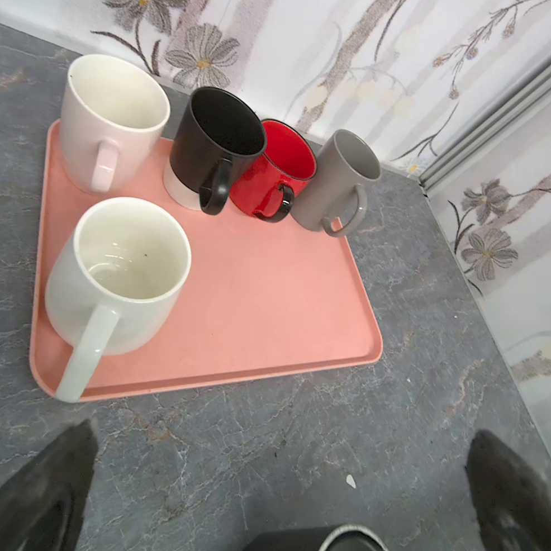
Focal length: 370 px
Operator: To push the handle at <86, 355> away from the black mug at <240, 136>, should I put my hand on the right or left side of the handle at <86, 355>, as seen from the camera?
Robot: Right.
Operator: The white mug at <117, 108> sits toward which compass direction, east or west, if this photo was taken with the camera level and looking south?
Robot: East.
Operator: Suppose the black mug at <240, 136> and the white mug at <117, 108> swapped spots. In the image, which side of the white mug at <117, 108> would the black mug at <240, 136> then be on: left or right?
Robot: Left.
